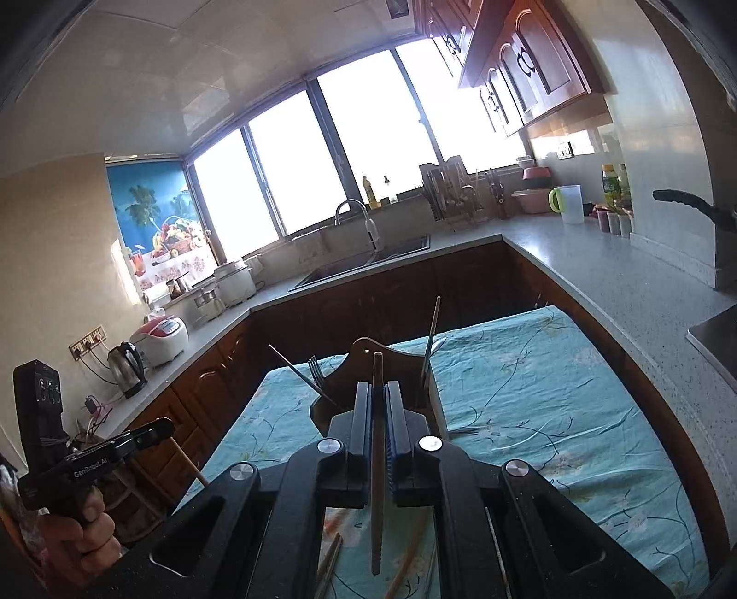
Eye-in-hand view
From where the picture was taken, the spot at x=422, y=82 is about 1.45 meters away.
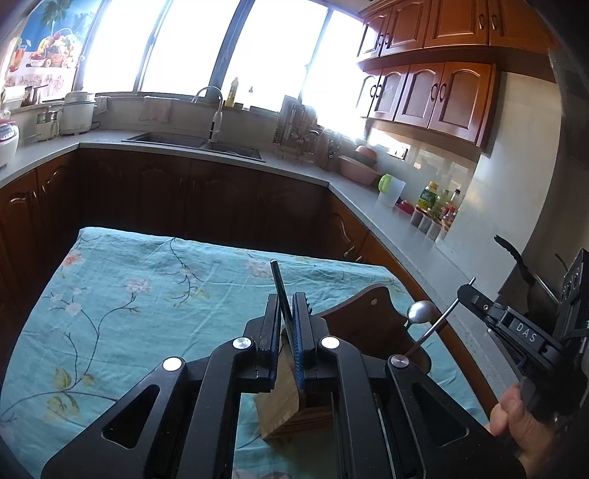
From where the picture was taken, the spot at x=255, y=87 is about 1.41 meters away.
